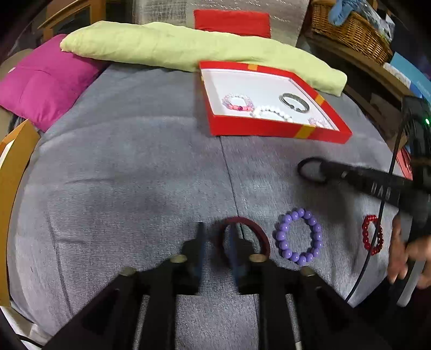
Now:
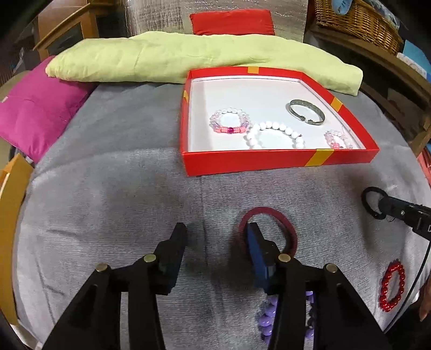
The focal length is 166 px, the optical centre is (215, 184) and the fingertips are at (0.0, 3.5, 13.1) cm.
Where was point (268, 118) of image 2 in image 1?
[267, 103]
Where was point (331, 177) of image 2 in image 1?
[313, 148]
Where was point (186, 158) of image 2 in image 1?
[212, 120]
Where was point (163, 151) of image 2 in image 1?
[187, 119]
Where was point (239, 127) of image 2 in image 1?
[246, 107]
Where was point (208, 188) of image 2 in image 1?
[227, 144]
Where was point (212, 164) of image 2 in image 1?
[231, 127]
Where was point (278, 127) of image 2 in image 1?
[274, 110]
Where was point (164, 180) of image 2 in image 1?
[191, 138]
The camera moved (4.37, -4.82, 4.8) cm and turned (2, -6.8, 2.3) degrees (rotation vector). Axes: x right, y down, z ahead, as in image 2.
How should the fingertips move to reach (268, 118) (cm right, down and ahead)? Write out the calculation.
Same point in image 1: (267, 103)
Lens distortion: too large to triangulate
Estimated depth ≈ 20.5 cm
Right of the camera ≈ 7.3 cm
Down from the camera ≈ -9.2 cm
Offset = (right, down, depth) − fingertips = (7.3, -9.2, 20.5) − (0.0, 3.5, 13.1) = (7.3, -12.7, 7.4) cm
Would the fingertips close on that exact spot? no
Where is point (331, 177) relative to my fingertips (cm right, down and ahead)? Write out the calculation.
Same point in image 1: (313, 148)
Lens distortion: too large to triangulate
Estimated depth ≈ 15.3 cm
Right of the camera ≈ 13.1 cm
Down from the camera ≈ -0.8 cm
Offset = (right, down, depth) − fingertips = (13.1, -0.8, 15.3) − (0.0, 3.5, 13.1) = (13.1, -4.3, 2.2) cm
Would the fingertips close on that exact spot? no
